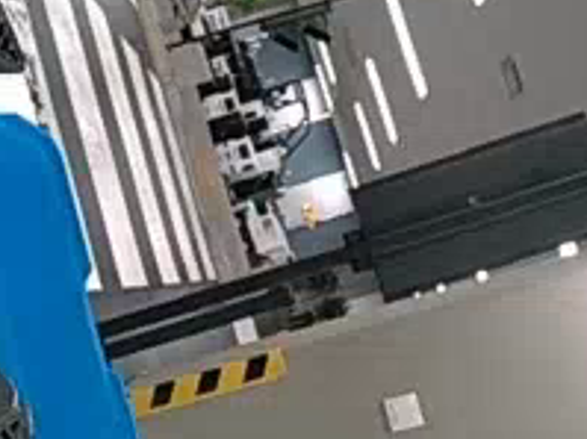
Q1. Tell me the distance between the camera and the spot at pixel [331, 381]. [feet]
A1. 8.0 ft

Q2. Is the spot at pixel [178, 195] nearer the camera than the spot at pixel [429, 411], or is it the reverse?
A2. the spot at pixel [429, 411]

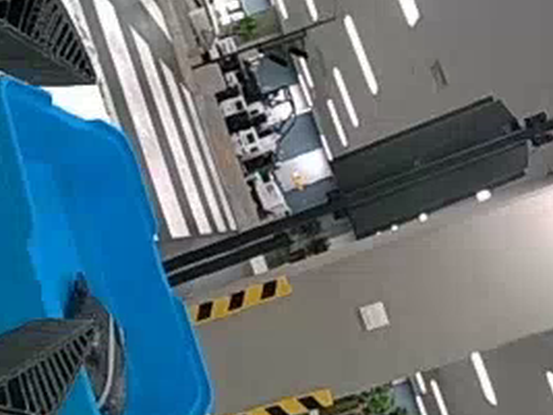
Q3. Tell me the distance between the camera and the spot at pixel [148, 353]. [feet]
A3. 1.6 ft

Q4. Is the spot at pixel [272, 115] nearer the camera than the spot at pixel [467, 210], or is it the reverse?
A4. the spot at pixel [467, 210]

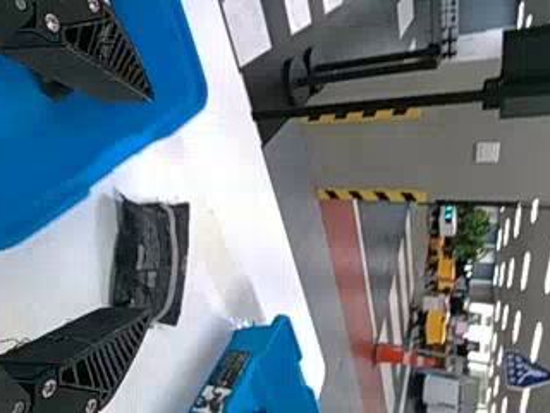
Q5. Tell me the distance between the camera and the spot at pixel [210, 332]. [feet]
A5. 1.6 ft

Q6. Is the spot at pixel [399, 19] nearer the camera than the spot at pixel [378, 176], or is it the reverse?
A6. the spot at pixel [378, 176]

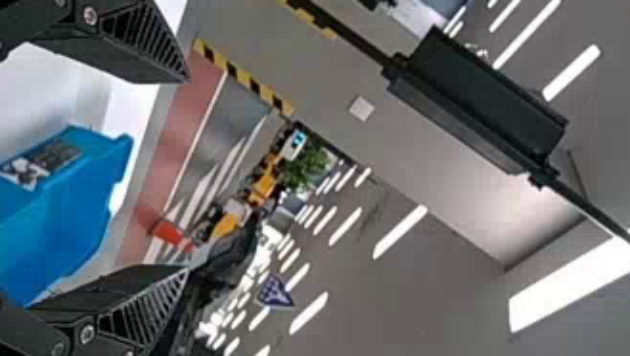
Q7. Tell me the distance between the camera and the spot at pixel [607, 318]. [feet]
A7. 6.2 ft

Q8. Is the spot at pixel [565, 270] nearer the camera than the spot at pixel [619, 89], or is it the reverse?
A8. the spot at pixel [565, 270]

